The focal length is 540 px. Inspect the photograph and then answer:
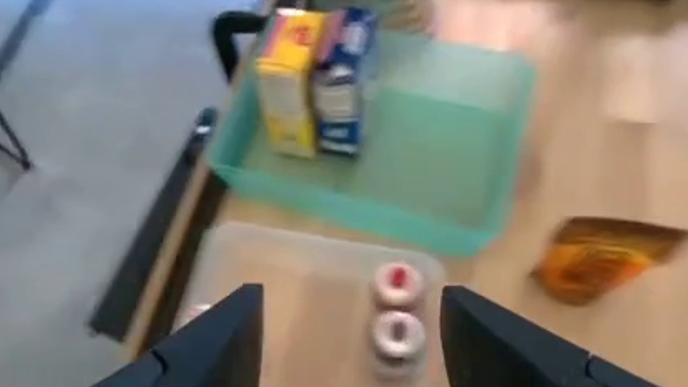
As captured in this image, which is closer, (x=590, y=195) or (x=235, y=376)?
(x=235, y=376)

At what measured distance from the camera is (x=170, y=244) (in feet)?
1.567

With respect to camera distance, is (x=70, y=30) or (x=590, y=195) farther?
(x=70, y=30)

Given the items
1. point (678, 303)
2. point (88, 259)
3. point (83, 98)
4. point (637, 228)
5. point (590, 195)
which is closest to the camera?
point (637, 228)

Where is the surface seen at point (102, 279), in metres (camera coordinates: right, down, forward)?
(-0.640, 0.228, 1.363)

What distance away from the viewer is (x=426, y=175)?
20.43 inches

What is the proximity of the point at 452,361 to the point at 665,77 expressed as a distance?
57.0cm

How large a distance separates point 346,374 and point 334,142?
207 millimetres

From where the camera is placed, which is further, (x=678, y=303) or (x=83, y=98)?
(x=83, y=98)

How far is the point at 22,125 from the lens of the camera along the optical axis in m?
1.624

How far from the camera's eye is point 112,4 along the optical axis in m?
1.881

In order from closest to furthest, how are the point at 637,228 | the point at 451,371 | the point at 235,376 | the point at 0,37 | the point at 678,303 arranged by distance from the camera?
the point at 235,376
the point at 451,371
the point at 637,228
the point at 678,303
the point at 0,37

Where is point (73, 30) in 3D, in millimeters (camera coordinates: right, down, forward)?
(-945, -569, 1821)

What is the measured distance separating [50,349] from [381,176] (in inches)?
45.34

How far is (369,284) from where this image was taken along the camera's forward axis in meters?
0.467

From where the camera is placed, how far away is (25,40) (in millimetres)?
1806

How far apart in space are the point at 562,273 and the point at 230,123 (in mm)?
306

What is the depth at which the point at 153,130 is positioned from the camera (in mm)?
1597

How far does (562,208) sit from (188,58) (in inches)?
58.78

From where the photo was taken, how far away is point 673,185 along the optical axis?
505 millimetres

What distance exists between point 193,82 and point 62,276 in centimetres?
71.0

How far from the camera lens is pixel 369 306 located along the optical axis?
1.504 feet

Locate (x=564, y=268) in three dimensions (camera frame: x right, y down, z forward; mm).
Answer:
(164, 56, 414)
